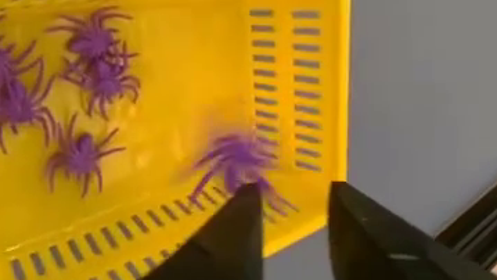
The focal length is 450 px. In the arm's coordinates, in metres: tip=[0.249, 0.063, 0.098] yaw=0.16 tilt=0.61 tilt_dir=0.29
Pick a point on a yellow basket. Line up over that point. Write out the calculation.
Yellow basket: at (104, 119)
Where the gripper would land: (136, 115)
Offset right in the picture ≈ -0.014 m
Offset up in the picture ≈ 0.000 m
Picture right, in the arm's axes = (cos(yaw), sin(yaw)) = (cos(0.16), sin(0.16)) = (0.987, 0.159)
Picture up, in the arm's axes = (-sin(yaw), cos(yaw)) = (-0.159, 0.987)
Move = offset right * picture right + offset up * picture up = -0.014 * (0.987, 0.159) + 0.000 * (-0.159, 0.987) = (-0.014, -0.002) m
New position = tip + move = (0.249, 0.063) + (-0.014, -0.002) = (0.235, 0.061) m
Length of the move = sqrt((-0.014)^2 + (-0.002)^2) = 0.014 m
Lined up already (within 0.02 m)? 0.014 < 0.02, so yes
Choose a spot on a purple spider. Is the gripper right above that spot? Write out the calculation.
Purple spider: at (236, 165)
Where the gripper would land: (136, 115)
Offset right in the picture ≈ 0.049 m
Offset up in the picture ≈ -0.033 m
Picture right, in the arm's axes = (cos(yaw), sin(yaw)) = (cos(0.16), sin(0.16)) = (0.987, 0.159)
Picture up, in the arm's axes = (-sin(yaw), cos(yaw)) = (-0.159, 0.987)
Move = offset right * picture right + offset up * picture up = 0.049 * (0.987, 0.159) + (-0.033) * (-0.159, 0.987) = (0.054, -0.025) m
New position = tip + move = (0.249, 0.063) + (0.054, -0.025) = (0.303, 0.038) m
Length of the move = sqrt(0.054^2 + (-0.025)^2) = 0.060 m
Lined up (within 0.02 m)? 0.060 >= 0.02, so no
